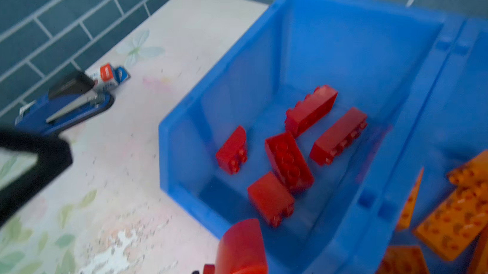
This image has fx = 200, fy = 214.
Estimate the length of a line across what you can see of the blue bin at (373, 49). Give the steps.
Physical size ≈ 17.4 cm
Opposite edges: (238, 40), (410, 188)
Size in pixels = sqrt((410 - 238)^2 + (188 - 40)^2) = 227 px
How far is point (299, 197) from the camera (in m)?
0.227
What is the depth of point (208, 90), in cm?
18.2
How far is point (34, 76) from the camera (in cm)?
39.7
